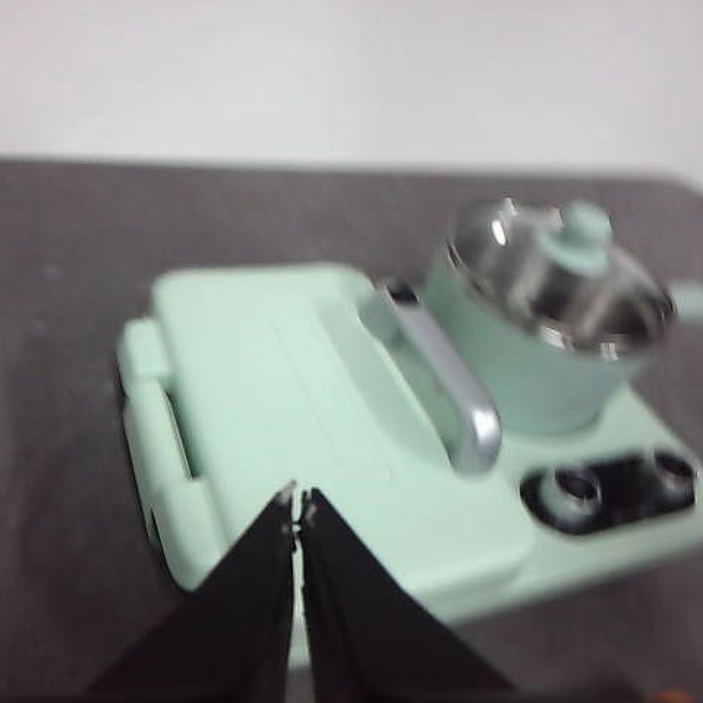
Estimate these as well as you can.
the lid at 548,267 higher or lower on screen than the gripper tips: Higher.
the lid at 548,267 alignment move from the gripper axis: 16.3cm right; 3.0cm down.
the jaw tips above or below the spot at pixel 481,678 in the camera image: Above.
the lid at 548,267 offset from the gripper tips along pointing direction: 32.5cm.
